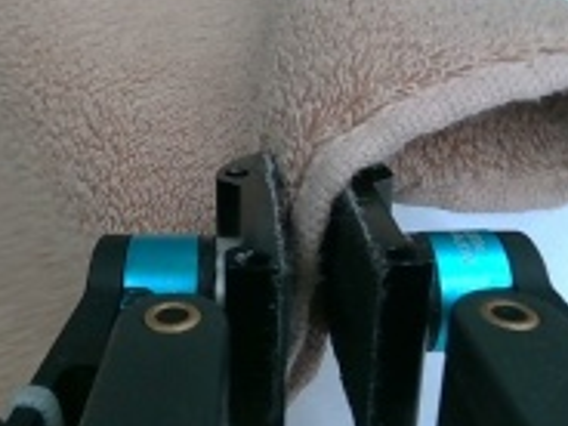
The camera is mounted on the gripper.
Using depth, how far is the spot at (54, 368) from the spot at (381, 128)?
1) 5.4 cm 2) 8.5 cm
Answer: 1
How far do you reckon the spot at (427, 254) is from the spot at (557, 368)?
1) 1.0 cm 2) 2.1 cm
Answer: 2
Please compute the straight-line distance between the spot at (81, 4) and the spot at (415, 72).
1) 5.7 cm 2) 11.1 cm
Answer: 2
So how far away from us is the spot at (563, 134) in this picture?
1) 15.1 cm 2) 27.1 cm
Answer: 1
